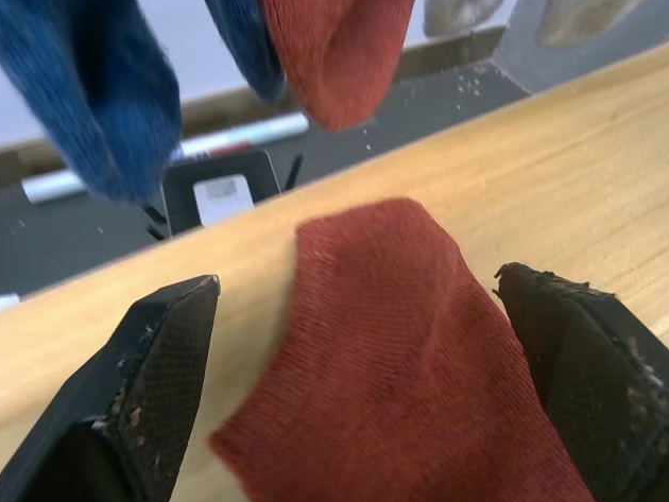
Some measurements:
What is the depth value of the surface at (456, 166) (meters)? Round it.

About 0.16 meters.

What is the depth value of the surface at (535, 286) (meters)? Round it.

About 0.09 meters.

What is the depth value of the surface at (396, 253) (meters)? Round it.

About 0.13 meters.

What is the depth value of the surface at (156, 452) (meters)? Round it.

About 0.07 meters.

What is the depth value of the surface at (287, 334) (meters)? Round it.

About 0.11 meters.

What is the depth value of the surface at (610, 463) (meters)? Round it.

About 0.07 meters.

